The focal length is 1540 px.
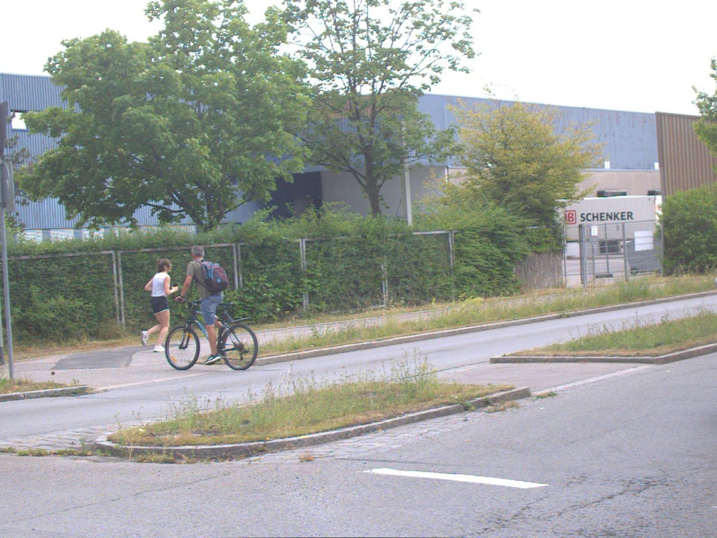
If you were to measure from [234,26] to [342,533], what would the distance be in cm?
2579

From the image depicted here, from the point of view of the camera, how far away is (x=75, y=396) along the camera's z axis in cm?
1981

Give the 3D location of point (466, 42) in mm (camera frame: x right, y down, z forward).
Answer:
(2718, -5643, 38623)

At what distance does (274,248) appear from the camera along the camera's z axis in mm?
32515

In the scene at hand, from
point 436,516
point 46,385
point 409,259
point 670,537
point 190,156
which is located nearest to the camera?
point 670,537

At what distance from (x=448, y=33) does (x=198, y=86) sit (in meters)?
8.05

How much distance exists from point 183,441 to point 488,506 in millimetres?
4438

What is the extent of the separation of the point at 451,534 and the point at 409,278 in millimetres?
27644

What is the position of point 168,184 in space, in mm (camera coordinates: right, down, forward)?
(-3984, -1751, 32137)

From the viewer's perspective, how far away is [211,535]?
8.79m

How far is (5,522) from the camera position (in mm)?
9812

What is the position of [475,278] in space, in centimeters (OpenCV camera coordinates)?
(290, 23, 3825)

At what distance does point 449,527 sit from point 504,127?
111 feet

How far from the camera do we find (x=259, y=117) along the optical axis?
32.7 meters

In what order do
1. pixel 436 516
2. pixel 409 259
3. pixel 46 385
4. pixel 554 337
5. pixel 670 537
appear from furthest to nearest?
pixel 409 259 > pixel 554 337 > pixel 46 385 > pixel 436 516 > pixel 670 537

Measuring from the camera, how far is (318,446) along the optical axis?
514 inches

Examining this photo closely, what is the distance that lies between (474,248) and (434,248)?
1656 mm

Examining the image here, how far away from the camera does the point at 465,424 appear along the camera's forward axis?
14.1 m

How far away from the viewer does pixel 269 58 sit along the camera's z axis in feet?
109

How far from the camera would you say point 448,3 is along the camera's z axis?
3793 centimetres

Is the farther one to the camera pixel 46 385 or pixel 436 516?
pixel 46 385

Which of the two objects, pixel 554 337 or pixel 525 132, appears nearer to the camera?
pixel 554 337

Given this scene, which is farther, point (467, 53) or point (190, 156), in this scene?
point (467, 53)
